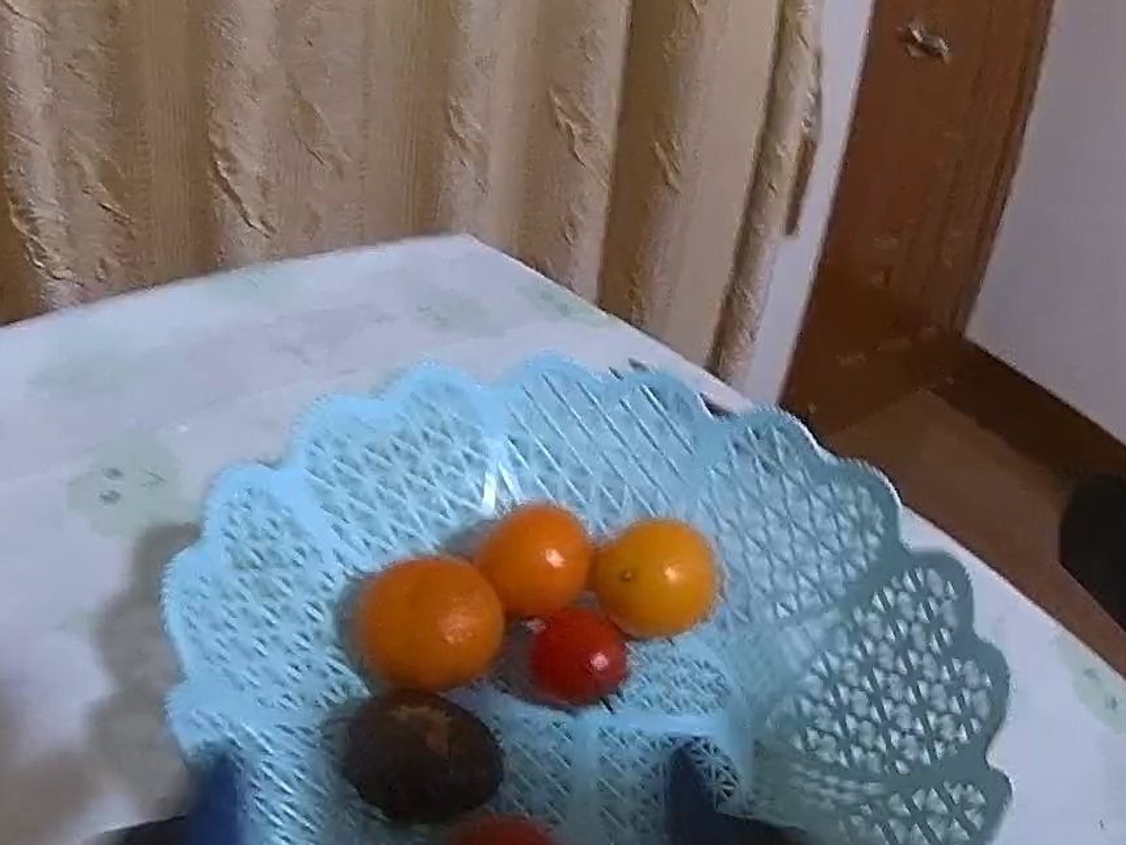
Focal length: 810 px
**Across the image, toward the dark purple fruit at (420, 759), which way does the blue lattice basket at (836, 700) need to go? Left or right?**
left

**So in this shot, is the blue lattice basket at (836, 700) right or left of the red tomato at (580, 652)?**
right

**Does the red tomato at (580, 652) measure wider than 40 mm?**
no

